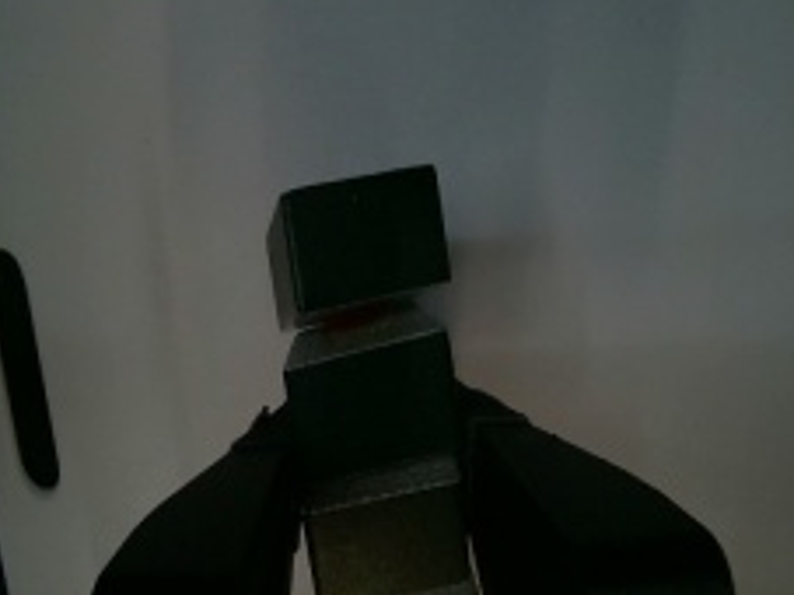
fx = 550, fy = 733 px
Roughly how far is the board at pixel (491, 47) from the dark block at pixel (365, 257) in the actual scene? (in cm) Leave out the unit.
8.9
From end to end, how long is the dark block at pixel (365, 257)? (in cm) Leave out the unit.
3.2
